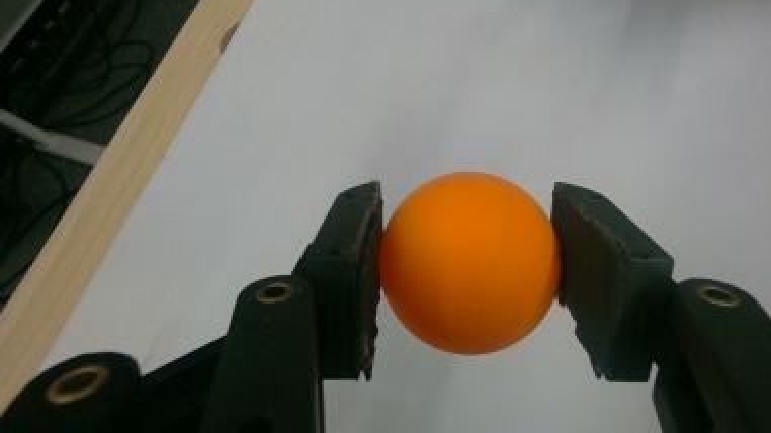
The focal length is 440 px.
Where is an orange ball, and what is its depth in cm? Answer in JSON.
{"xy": [468, 260], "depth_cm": 7.6}
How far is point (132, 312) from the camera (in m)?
0.336
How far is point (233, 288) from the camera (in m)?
0.326
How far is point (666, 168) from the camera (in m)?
0.293
